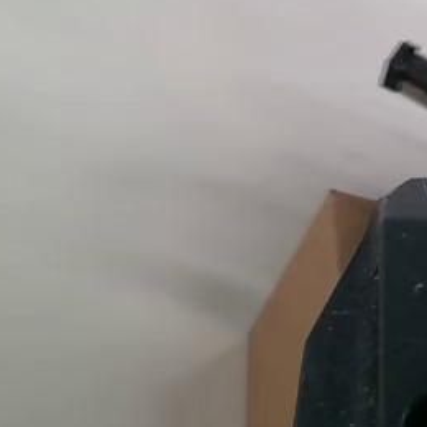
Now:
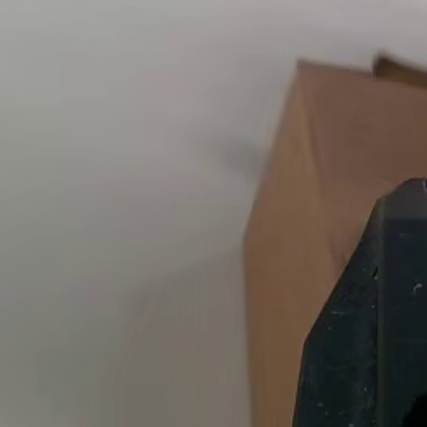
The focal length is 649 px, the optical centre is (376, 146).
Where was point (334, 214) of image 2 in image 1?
out of view
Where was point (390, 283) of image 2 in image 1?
on the gripper
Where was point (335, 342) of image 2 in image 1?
on the gripper
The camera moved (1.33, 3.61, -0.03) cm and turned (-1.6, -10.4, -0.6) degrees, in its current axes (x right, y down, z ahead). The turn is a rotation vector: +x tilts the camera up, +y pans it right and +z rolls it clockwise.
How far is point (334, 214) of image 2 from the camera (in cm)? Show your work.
In image 1: out of view, so can't triangulate
Depth by eye ≈ 10.4 cm
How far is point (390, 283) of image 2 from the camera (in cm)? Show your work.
In image 1: it moves with the camera, so can't triangulate
Depth by eye ≈ 6.7 cm
